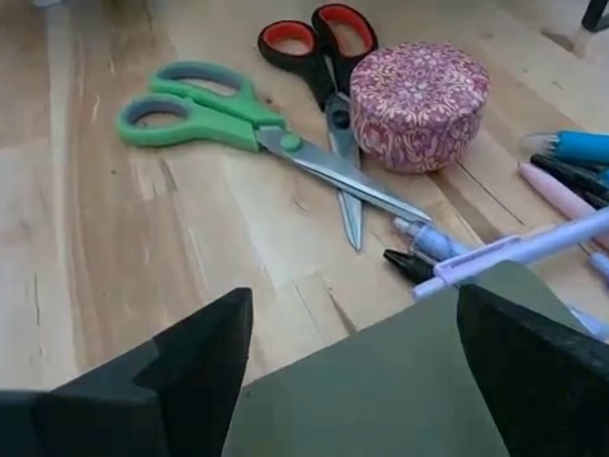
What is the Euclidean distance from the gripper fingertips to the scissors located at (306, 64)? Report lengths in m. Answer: 0.189 m
